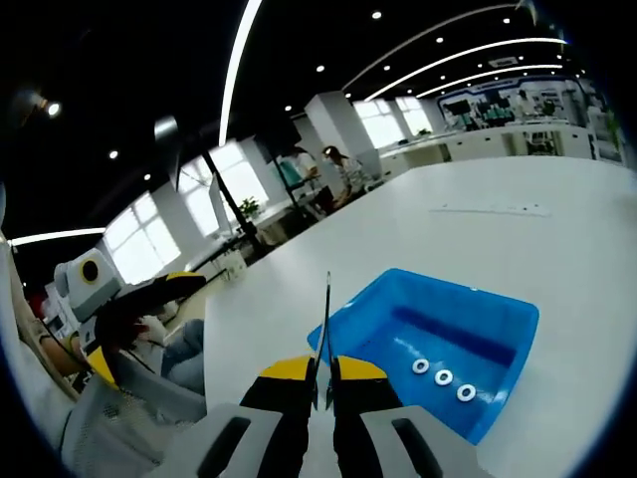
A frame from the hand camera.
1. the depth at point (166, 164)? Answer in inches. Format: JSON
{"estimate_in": 29.9}
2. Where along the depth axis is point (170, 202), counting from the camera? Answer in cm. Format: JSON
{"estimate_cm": 343.2}
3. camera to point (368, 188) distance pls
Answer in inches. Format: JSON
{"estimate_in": 79.7}
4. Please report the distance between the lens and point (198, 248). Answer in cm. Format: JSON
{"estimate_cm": 382.2}
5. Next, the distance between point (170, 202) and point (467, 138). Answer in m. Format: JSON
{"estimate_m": 5.102}
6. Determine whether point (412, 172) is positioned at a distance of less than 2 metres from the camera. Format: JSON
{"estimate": true}
